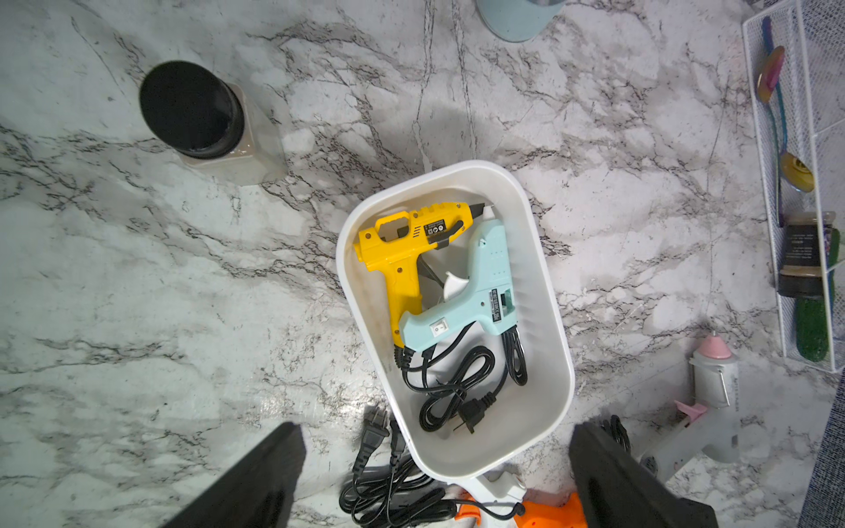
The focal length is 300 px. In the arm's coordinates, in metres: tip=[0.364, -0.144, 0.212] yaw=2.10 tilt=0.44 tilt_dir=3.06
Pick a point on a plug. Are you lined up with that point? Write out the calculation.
Plug: at (471, 411)
Where the gripper would land: (378, 300)
Gap right in the picture ≈ 0.087 m
Gap up in the picture ≈ -0.107 m
Picture right, in the arm's axes = (cos(yaw), sin(yaw)) = (cos(2.10), sin(2.10)) = (-0.505, 0.863)
Picture up, in the arm's axes = (-sin(yaw), cos(yaw)) = (-0.863, -0.505)
Move = gap right × picture right + gap up × picture up = 0.087 × (-0.505, 0.863) + (-0.107) × (-0.863, -0.505) = (0.048, 0.129) m
Goal = tip + move = (0.364, -0.144) + (0.048, 0.129) = (0.412, -0.015) m
Distance to move = √(0.048² + 0.129²) = 0.138 m
Lined up (within 0.02 m)? 0.138 ≥ 0.02, so no
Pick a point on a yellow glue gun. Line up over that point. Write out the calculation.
Yellow glue gun: at (438, 222)
Where the gripper would land: (378, 300)
Gap right in the picture ≈ 0.046 m
Gap up in the picture ≈ 0.069 m
Picture right, in the arm's axes = (cos(yaw), sin(yaw)) = (cos(2.10), sin(2.10)) = (-0.505, 0.863)
Picture up, in the arm's axes = (-sin(yaw), cos(yaw)) = (-0.863, -0.505)
Move = gap right × picture right + gap up × picture up = 0.046 × (-0.505, 0.863) + 0.069 × (-0.863, -0.505) = (-0.083, 0.005) m
Goal = tip + move = (0.364, -0.144) + (-0.083, 0.005) = (0.281, -0.139) m
Distance to move = √((-0.083)² + 0.005²) = 0.083 m
Lined up already (within 0.02 m)? 0.083 ≥ 0.02, so no
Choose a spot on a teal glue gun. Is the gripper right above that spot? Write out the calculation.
Teal glue gun: at (476, 298)
Where the gripper would land: (378, 300)
Gap right in the picture ≈ 0.081 m
Gap up in the picture ≈ 0.008 m
Picture right, in the arm's axes = (cos(yaw), sin(yaw)) = (cos(2.10), sin(2.10)) = (-0.505, 0.863)
Picture up, in the arm's axes = (-sin(yaw), cos(yaw)) = (-0.863, -0.505)
Move = gap right × picture right + gap up × picture up = 0.081 × (-0.505, 0.863) + 0.008 × (-0.863, -0.505) = (-0.048, 0.066) m
Goal = tip + move = (0.364, -0.144) + (-0.048, 0.066) = (0.316, -0.078) m
Distance to move = √((-0.048)² + 0.066²) = 0.082 m
Lined up (within 0.02 m)? 0.082 ≥ 0.02, so no
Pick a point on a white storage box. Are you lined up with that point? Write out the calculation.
White storage box: at (453, 455)
Where the gripper would land: (378, 300)
Gap right in the picture ≈ 0.060 m
Gap up in the picture ≈ -0.127 m
Picture right, in the arm's axes = (cos(yaw), sin(yaw)) = (cos(2.10), sin(2.10)) = (-0.505, 0.863)
Picture up, in the arm's axes = (-sin(yaw), cos(yaw)) = (-0.863, -0.505)
Move = gap right × picture right + gap up × picture up = 0.060 × (-0.505, 0.863) + (-0.127) × (-0.863, -0.505) = (0.079, 0.116) m
Goal = tip + move = (0.364, -0.144) + (0.079, 0.116) = (0.443, -0.028) m
Distance to move = √(0.079² + 0.116²) = 0.140 m
Lined up (within 0.02 m)? 0.140 ≥ 0.02, so no
